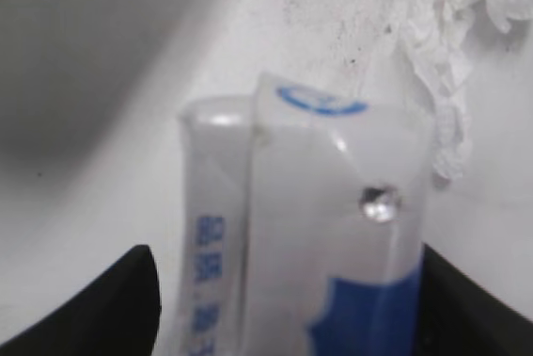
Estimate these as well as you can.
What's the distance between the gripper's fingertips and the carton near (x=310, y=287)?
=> The carton near (x=310, y=287) is 6.1cm away.
